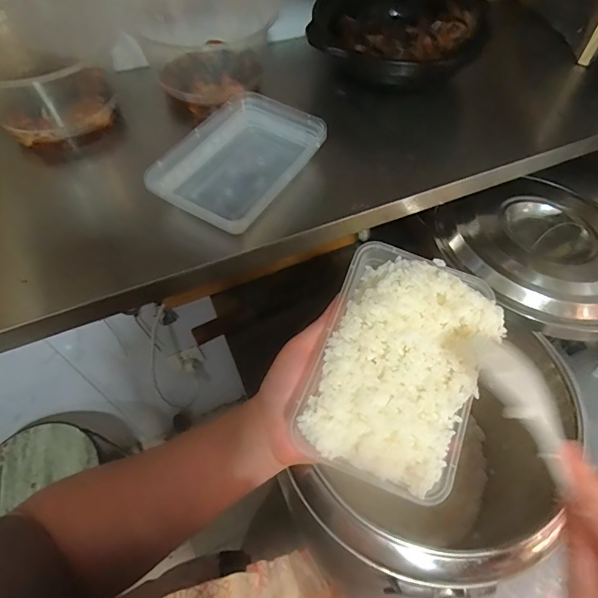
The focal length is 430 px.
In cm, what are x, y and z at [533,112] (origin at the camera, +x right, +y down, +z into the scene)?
(44.2, -34.9, 78.2)

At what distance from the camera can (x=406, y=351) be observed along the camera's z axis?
0.302 meters

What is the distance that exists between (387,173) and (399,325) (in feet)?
1.163

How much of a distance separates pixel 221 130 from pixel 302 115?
0.088 meters

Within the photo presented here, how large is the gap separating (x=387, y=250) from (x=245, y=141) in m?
0.234

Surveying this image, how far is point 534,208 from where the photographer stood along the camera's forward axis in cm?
49.2

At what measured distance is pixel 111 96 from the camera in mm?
467

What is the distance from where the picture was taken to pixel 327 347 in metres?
0.306

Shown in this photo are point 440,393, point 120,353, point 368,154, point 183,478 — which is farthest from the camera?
point 120,353

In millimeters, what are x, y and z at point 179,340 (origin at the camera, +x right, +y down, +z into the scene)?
(-305, 107, 1110)

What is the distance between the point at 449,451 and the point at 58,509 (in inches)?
11.53

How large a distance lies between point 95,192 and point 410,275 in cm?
38.5

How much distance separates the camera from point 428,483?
0.269 meters

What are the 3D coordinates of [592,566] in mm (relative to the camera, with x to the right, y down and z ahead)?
(166, 151, 236)

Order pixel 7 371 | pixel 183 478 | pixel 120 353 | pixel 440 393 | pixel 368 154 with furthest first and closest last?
1. pixel 120 353
2. pixel 7 371
3. pixel 368 154
4. pixel 183 478
5. pixel 440 393

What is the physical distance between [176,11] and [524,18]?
1.877 ft

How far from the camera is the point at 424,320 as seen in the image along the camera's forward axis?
1.003 feet

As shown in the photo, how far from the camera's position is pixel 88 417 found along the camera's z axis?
3.537 ft

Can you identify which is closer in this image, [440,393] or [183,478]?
[440,393]

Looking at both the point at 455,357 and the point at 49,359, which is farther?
the point at 49,359

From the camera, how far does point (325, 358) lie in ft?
0.998

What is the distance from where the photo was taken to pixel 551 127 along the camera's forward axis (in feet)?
2.092

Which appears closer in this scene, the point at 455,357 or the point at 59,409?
the point at 455,357
